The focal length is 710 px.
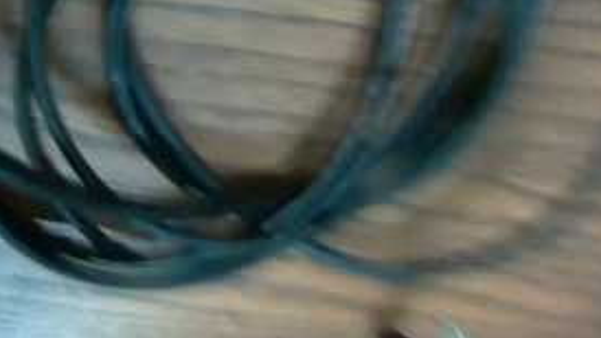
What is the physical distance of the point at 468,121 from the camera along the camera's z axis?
191 mm

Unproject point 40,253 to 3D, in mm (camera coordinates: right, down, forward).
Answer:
(-62, 20, 162)

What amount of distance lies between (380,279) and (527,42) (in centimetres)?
7.3

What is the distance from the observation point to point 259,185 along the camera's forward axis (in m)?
0.179

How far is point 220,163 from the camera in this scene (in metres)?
0.172

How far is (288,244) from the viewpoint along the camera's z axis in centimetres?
18.8

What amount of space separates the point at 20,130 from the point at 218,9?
5.1cm

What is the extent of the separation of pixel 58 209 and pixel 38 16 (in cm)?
4.7

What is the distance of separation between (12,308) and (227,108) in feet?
0.240

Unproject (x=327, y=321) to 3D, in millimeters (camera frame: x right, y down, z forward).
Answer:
(7, 43, 206)

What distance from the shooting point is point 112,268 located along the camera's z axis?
174 millimetres

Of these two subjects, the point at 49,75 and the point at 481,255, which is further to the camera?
the point at 481,255

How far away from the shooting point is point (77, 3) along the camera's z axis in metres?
0.143

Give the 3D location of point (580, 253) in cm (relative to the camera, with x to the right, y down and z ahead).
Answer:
(8.0, 2.4, 22.7)

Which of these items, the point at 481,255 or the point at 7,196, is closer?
the point at 7,196

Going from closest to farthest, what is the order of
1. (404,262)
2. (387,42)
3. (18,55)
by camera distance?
1. (18,55)
2. (387,42)
3. (404,262)

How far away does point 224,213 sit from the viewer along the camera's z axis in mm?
177

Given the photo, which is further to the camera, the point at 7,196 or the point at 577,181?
the point at 577,181

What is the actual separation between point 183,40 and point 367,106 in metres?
0.050

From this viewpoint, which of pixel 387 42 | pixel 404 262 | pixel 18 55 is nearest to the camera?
pixel 18 55

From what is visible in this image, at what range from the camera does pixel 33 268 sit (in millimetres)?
167

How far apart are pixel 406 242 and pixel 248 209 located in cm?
4.9

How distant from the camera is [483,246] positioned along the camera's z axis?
21.3 centimetres
